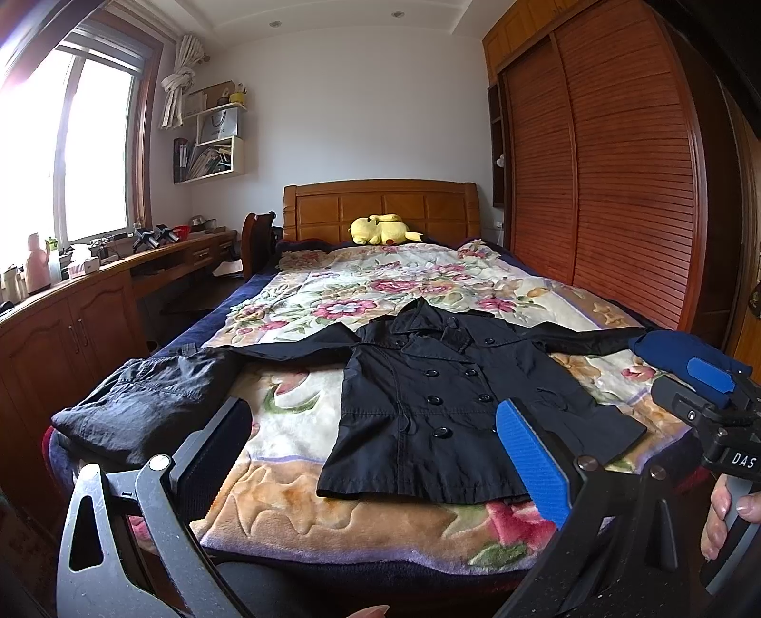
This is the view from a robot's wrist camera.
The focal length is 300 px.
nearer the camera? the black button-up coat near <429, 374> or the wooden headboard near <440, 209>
the black button-up coat
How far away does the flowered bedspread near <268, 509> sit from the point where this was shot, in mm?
254 mm
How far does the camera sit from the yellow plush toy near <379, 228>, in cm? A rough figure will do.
176 cm
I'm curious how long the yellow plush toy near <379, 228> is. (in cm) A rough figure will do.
37 cm
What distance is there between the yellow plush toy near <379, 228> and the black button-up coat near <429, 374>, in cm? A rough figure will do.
140 cm
